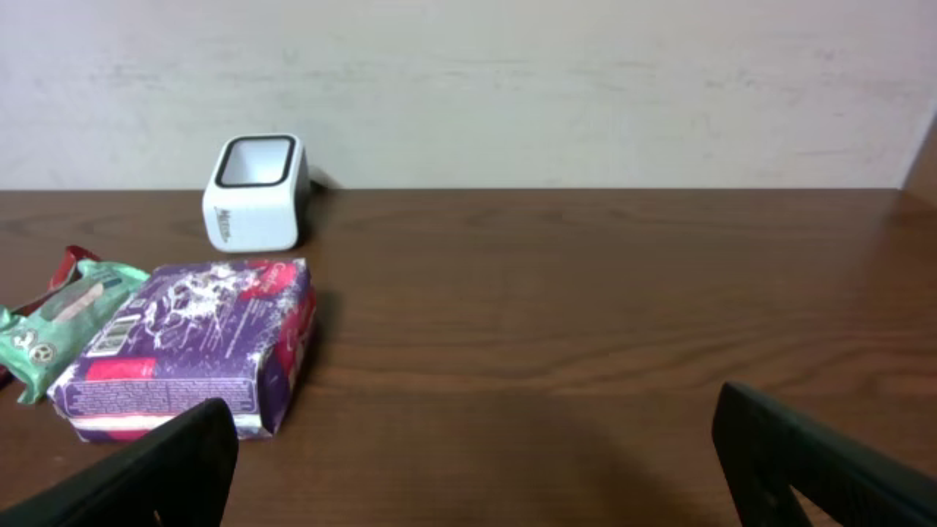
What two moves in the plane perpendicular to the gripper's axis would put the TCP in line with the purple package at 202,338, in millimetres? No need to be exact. 156 mm to the left and 87 mm down.
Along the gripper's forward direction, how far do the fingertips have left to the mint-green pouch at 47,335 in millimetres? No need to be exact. 194 mm.
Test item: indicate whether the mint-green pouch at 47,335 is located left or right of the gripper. Left.
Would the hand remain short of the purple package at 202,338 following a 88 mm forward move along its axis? Yes.
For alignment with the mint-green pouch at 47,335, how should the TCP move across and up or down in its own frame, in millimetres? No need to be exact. 283 mm to the left and 106 mm down.
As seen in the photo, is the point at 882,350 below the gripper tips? No.
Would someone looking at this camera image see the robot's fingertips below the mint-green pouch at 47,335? Yes.
